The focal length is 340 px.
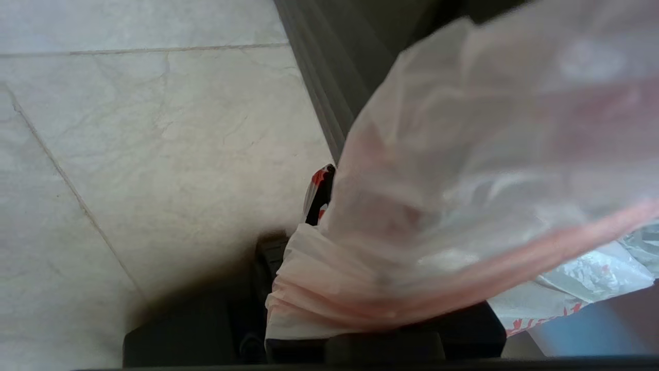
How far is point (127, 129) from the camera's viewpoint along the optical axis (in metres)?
0.309

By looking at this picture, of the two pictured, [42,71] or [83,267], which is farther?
[83,267]

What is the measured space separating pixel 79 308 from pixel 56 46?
15.22 inches

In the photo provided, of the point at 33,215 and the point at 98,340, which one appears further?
the point at 98,340

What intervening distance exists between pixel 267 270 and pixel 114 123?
254 mm

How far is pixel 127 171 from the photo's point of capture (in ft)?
1.118

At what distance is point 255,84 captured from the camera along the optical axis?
1.053 ft

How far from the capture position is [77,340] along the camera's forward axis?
51.8 centimetres

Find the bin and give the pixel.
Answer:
(334, 87)

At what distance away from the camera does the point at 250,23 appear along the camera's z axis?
279 mm

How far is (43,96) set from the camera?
0.265 meters

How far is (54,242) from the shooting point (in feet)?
1.222

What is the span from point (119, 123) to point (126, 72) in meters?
0.052

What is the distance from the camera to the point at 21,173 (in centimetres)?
30.3

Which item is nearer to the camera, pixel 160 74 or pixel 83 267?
pixel 160 74

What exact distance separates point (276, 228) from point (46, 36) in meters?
0.330

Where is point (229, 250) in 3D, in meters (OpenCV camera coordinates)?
(-0.147, 0.090, 0.492)

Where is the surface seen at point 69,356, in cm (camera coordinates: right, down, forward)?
(-42.4, 27.5, 54.3)
